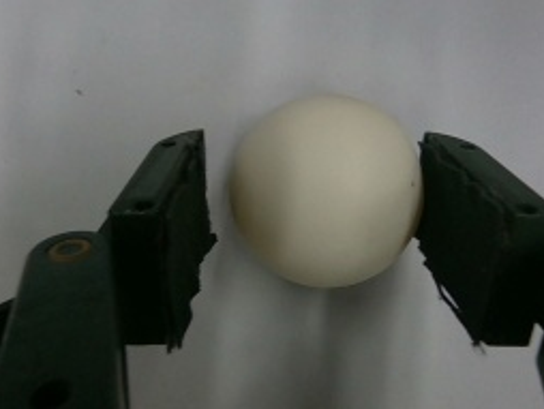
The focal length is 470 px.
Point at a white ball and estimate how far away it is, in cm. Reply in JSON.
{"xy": [324, 183], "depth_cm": 8.0}
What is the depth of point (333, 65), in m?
0.122
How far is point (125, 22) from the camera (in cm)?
12.3
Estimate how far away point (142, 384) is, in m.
0.117
